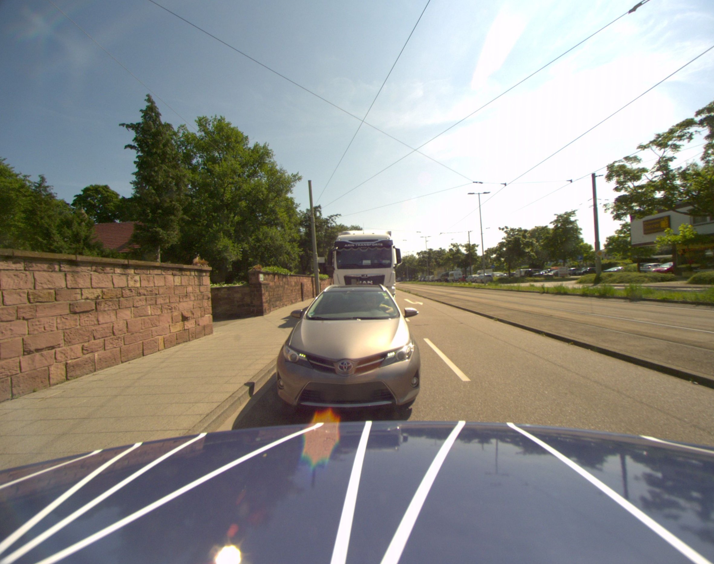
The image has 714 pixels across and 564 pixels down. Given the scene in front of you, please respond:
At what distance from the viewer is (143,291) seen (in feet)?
19.5

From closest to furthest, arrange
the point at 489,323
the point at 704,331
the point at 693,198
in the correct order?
1. the point at 704,331
2. the point at 489,323
3. the point at 693,198

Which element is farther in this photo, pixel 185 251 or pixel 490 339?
pixel 185 251

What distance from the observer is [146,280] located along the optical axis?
6052mm

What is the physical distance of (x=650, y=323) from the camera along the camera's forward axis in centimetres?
736

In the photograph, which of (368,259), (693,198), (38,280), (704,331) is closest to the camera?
(38,280)

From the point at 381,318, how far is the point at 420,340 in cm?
281

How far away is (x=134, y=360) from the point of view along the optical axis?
561cm

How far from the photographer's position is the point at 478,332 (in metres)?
8.12

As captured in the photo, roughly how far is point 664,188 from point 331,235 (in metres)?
31.6

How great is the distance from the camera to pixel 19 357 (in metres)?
3.87

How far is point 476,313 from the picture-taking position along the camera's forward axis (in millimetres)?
11414

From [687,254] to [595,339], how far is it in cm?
3269

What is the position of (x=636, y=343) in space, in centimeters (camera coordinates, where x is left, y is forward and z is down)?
(-609, 569, 134)

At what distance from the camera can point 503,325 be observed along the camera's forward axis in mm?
8856

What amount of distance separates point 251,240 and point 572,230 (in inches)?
1685

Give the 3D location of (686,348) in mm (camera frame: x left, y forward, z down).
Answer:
(-6507, 5127, 1315)

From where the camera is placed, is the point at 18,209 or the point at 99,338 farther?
the point at 18,209

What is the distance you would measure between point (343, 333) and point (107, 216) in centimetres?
7236

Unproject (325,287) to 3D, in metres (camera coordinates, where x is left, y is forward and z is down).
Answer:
(3.41, 30.50, 0.68)

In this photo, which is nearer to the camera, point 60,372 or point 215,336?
point 60,372

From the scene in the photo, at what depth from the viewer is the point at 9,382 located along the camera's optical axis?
3764mm

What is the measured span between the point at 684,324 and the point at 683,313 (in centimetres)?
238
